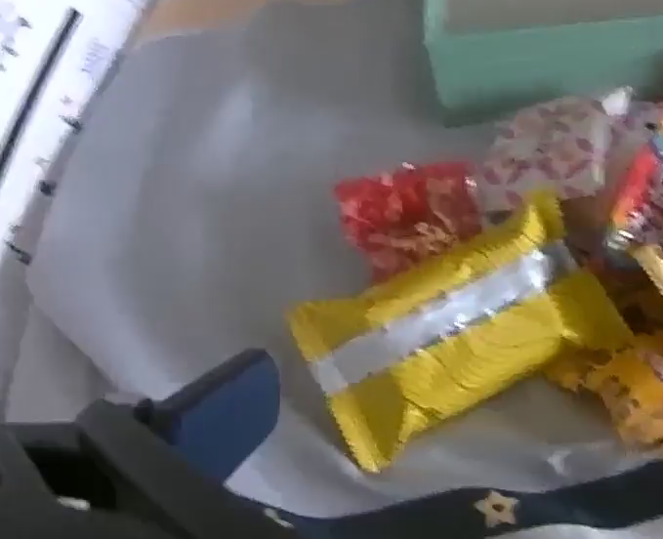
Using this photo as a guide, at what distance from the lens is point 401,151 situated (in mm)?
361

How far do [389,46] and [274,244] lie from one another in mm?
139

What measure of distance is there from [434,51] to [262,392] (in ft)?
0.757

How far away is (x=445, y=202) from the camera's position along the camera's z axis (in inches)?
11.98

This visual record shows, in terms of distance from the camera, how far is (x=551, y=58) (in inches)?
12.42

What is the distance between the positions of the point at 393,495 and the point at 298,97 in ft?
0.739

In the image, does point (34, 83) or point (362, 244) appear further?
point (34, 83)

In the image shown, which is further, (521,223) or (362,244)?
(362,244)

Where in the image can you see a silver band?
[439,324]

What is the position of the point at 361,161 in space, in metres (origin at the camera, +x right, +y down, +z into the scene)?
(0.015, -0.054, 0.365)

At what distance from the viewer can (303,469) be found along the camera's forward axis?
0.955 ft

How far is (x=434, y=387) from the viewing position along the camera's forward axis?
269mm

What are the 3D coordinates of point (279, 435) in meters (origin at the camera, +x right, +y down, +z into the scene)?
(-0.024, 0.070, 0.302)

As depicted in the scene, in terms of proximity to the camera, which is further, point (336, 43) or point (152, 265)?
point (336, 43)

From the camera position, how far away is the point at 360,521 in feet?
0.895

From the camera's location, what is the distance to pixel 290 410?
306 mm

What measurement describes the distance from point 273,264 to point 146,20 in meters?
0.258

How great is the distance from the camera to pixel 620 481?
24.0cm
